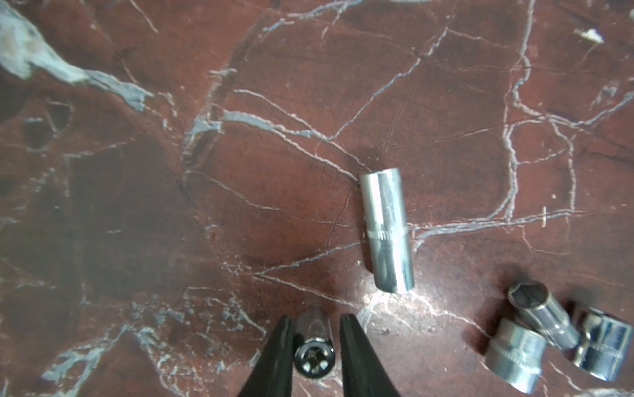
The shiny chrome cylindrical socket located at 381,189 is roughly 1.6 cm across.
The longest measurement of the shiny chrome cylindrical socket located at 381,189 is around 4.7 cm.
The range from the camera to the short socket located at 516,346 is 9.9 cm.
